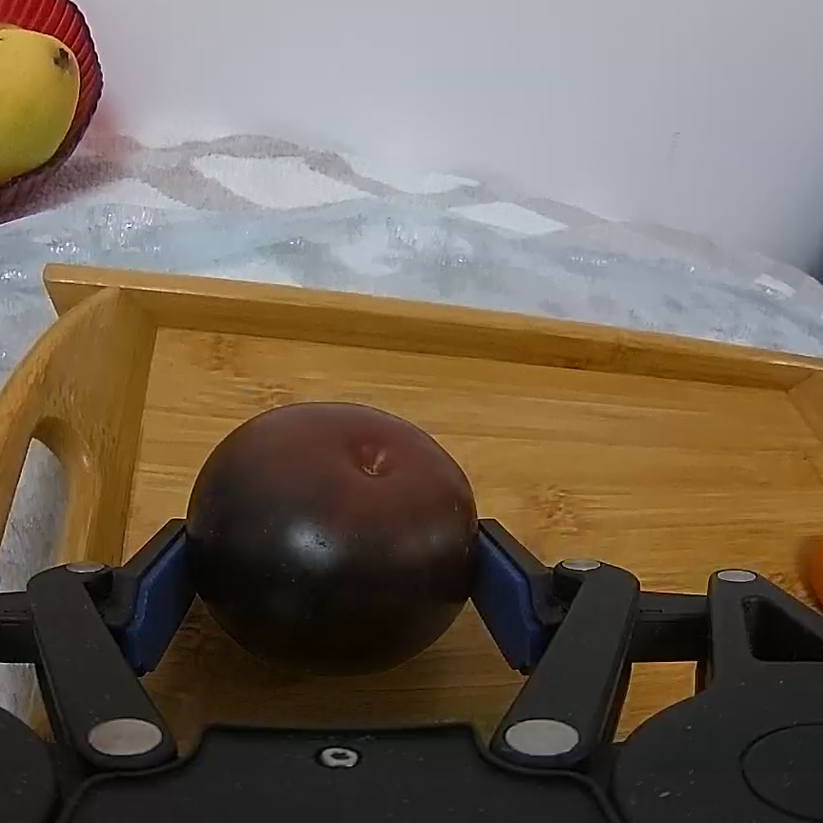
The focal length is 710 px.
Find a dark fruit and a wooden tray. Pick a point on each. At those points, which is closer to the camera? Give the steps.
Dark fruit: at (332, 522), depth ≈ 12.3 cm
Wooden tray: at (666, 457), depth ≈ 24.9 cm
Depths: 12.3 < 24.9
Closer to the camera: dark fruit
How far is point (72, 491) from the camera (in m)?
0.178
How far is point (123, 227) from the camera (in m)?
0.305
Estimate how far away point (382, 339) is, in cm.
26.5
